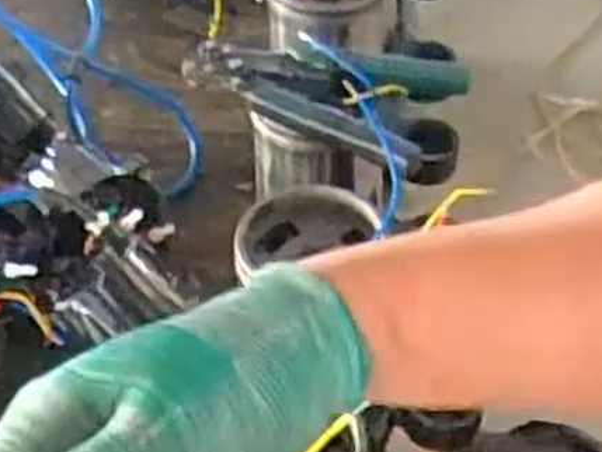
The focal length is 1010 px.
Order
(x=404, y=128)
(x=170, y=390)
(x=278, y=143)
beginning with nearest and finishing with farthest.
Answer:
(x=170, y=390)
(x=278, y=143)
(x=404, y=128)

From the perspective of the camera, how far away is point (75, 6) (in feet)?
3.760

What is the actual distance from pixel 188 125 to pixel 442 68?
31.7cm

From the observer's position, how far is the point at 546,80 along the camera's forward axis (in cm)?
242.1

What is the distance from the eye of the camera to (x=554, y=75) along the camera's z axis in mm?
2416

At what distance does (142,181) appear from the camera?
78.0 cm

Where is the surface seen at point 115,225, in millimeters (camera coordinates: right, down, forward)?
(-131, 0, 735)

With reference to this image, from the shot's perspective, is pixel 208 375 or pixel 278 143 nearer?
pixel 208 375

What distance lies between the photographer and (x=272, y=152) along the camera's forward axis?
0.680m

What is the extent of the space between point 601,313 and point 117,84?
0.664m

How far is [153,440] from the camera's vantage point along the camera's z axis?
284mm

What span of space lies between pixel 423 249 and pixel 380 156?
0.258 m

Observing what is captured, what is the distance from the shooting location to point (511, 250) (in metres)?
0.359

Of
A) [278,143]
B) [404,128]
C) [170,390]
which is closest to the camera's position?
[170,390]

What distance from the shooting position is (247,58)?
688 mm

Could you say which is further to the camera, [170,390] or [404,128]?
[404,128]

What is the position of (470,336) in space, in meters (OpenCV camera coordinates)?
(0.061, 0.040, 0.358)

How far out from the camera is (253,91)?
2.176ft

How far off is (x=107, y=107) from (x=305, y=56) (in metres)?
0.321

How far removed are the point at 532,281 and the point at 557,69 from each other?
214.5 centimetres

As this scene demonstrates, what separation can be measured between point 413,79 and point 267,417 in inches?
16.16

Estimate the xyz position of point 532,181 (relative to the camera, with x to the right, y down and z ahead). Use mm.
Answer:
(477, -91, 2058)
